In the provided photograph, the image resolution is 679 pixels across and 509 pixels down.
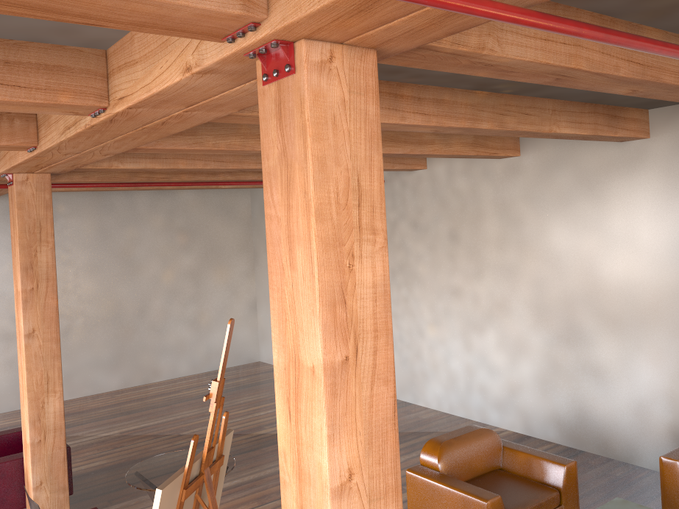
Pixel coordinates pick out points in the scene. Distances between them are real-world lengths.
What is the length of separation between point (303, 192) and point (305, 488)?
94 cm

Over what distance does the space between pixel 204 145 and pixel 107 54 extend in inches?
74.4

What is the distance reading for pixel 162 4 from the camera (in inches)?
66.6

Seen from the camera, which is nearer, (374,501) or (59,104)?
(374,501)

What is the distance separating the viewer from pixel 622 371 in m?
6.42

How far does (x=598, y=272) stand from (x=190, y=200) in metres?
7.20

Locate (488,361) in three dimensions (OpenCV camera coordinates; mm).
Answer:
(1761, 1264, 7790)

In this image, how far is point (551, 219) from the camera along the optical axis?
6913mm

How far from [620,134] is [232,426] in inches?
224

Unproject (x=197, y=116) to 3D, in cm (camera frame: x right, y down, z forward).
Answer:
(-70, -68, 320)

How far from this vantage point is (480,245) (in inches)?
304

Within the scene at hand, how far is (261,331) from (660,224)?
7.73 m

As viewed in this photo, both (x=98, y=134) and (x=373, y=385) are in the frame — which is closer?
(x=373, y=385)

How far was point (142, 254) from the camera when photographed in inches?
429

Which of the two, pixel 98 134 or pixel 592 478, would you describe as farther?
pixel 592 478

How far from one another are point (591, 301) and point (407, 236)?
2773 mm

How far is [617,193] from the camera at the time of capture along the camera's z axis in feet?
20.6

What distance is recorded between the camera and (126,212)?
35.2 feet

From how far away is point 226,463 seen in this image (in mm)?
3165

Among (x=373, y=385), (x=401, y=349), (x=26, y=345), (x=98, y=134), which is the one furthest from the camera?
(x=401, y=349)

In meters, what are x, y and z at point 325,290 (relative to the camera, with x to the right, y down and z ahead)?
(-0.04, 0.11, 1.98)

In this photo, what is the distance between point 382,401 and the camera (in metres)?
2.12

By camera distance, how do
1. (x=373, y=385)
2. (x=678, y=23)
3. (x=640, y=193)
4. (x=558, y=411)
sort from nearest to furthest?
(x=373, y=385)
(x=678, y=23)
(x=640, y=193)
(x=558, y=411)
